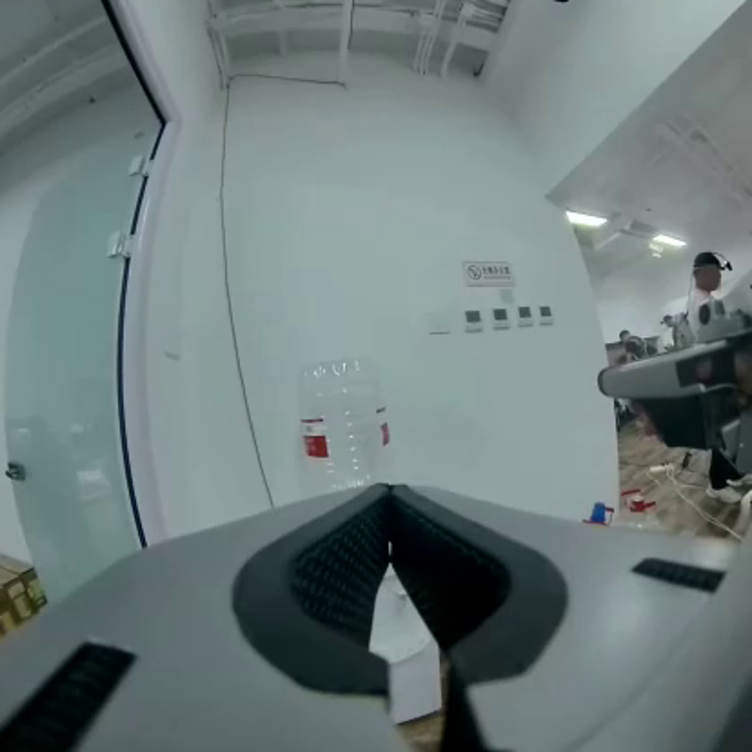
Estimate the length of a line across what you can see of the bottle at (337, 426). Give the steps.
True size ~ 23.0 cm
Edge pixels: (298, 429), (386, 424)
Apparent size = sqrt((386 - 298)**2 + (429 - 424)**2) = 88 px
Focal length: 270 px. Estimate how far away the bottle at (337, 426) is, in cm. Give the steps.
Depth = focal length * true size / apparent size = 270 * 23.0 / 88 = 70.6 cm
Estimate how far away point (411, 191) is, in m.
1.158
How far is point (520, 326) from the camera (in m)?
1.139
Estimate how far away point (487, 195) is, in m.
1.236
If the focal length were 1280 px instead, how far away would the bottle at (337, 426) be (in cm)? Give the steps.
Depth = focal length * true size / apparent size = 1280 * 23.0 / 88 = 334.5 cm
